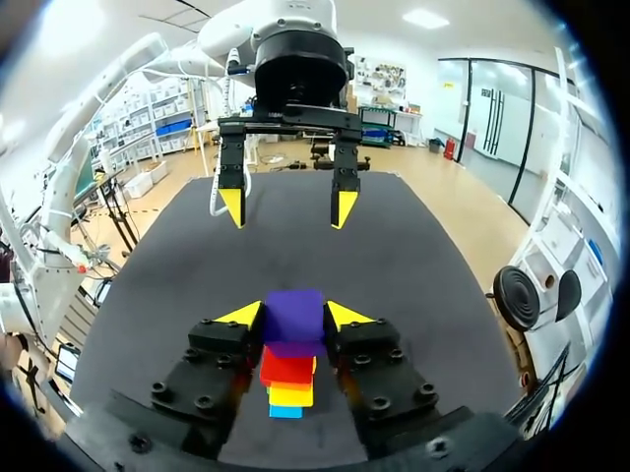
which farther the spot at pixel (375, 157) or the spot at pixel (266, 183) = spot at pixel (375, 157)
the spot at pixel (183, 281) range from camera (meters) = 0.3
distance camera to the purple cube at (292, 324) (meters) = 0.1
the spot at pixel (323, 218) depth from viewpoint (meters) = 0.4
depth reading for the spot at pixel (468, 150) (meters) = 3.0
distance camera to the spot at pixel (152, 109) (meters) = 3.1
